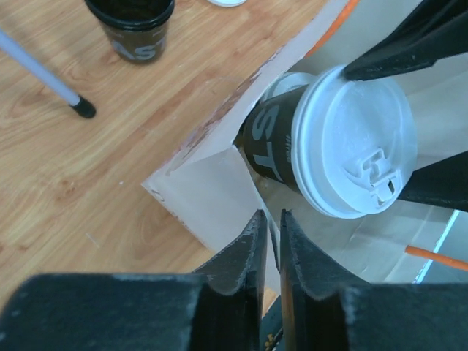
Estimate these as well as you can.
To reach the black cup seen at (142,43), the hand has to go left.
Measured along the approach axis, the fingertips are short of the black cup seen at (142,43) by 0.252 meters.
